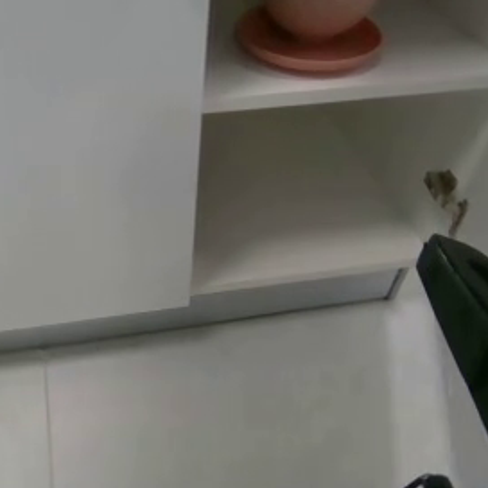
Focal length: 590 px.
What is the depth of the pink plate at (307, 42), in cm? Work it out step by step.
True size ~ 16.1 cm
Endpoints: (238, 35), (377, 50)
Size in the image = sqrt((377 - 238)**2 + (50 - 35)**2) = 140 px
Distance from the camera = focal length * true size / size in the image = 590 * 16.1 / 140 = 67.8 cm
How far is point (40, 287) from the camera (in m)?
0.761
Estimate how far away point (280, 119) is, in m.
1.091
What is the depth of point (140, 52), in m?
0.566
